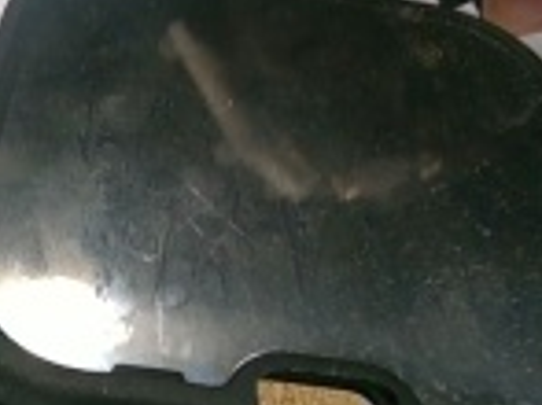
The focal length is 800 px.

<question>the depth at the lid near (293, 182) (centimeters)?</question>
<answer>I'd say 8.3 cm.</answer>
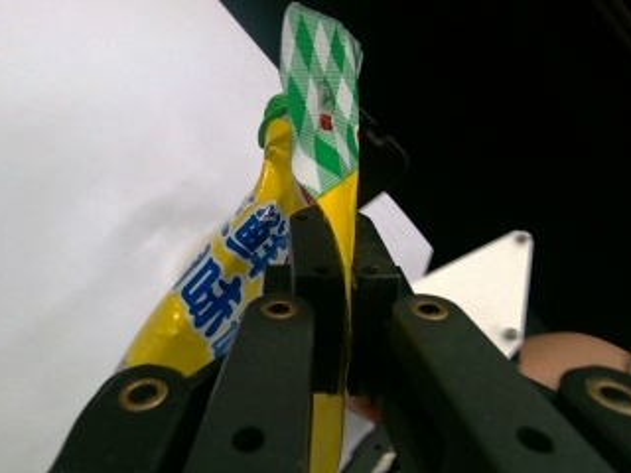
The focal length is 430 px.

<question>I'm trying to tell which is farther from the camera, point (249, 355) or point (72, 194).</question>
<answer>Point (72, 194) is more distant.</answer>
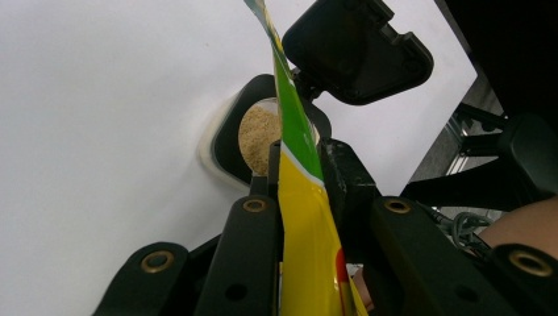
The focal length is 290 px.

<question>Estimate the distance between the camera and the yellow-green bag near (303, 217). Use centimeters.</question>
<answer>Roughly 7.5 cm from the viewpoint.</answer>
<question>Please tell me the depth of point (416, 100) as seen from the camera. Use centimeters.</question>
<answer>Approximately 36.7 cm.</answer>
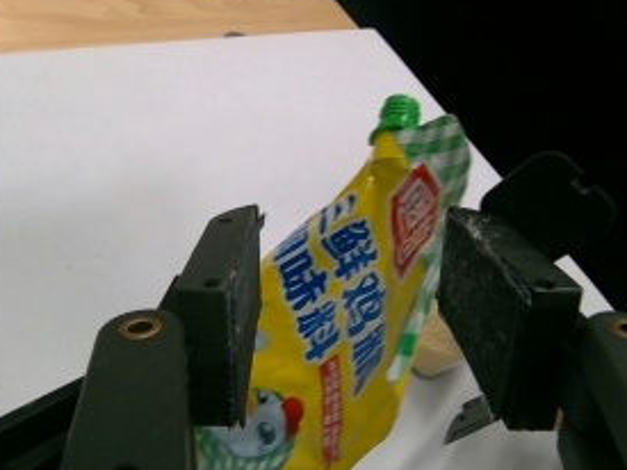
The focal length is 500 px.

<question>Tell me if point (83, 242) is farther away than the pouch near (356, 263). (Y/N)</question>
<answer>Y</answer>
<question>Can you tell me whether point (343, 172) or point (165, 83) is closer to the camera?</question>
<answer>point (165, 83)</answer>
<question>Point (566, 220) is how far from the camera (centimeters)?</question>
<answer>Approximately 35.7 cm.</answer>
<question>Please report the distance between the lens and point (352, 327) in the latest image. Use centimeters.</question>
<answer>About 18.1 cm.</answer>
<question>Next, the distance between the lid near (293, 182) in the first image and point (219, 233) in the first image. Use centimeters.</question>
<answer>About 1.1 cm.</answer>
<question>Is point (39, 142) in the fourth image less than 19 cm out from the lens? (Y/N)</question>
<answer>N</answer>
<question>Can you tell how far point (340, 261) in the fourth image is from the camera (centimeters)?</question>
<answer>The depth is 20.1 cm.</answer>
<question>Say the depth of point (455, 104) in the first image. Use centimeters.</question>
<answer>9.6 cm from the camera.</answer>
